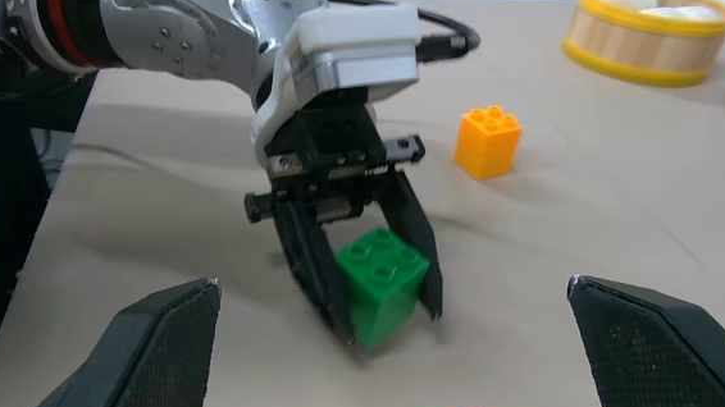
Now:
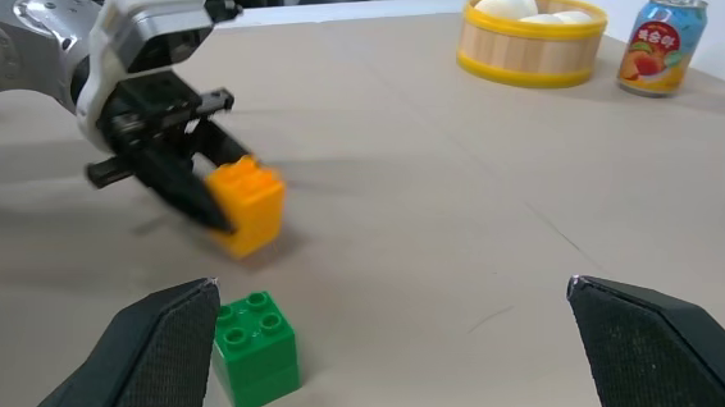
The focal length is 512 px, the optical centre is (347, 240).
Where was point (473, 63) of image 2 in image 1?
[581, 53]
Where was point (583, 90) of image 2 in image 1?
[698, 92]
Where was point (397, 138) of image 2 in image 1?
hidden
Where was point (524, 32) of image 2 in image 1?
[643, 25]
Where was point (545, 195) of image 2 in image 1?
[656, 198]
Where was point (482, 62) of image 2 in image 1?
[591, 52]
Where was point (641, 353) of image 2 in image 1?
on the gripper
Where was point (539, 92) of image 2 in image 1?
[650, 90]
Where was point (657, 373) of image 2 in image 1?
on the gripper
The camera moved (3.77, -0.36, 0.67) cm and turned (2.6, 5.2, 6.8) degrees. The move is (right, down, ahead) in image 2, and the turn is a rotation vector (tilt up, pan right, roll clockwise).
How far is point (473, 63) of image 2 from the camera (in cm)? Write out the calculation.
Same point in image 1: (581, 53)
Lens distortion: small
With the camera's turn undone = (581, 53) rotated by (-2.6, -5.2, -6.8) degrees = (503, 62)
Parallax in x = 503 - 473 = 30 px
Pixels from centre = 503 - 347 = 156 px
Depth = (focal length × move right - pixels from centre × move ahead) / parallax = (512 × 3.77 - 156 × 0.67) / 30 = (1930.24 - 104.52) / 30 = 1825.72 / 30 = 60.9 cm
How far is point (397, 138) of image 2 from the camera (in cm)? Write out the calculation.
Same point in image 1: hidden, so can't triangulate
Depth ≈ 44.8 cm
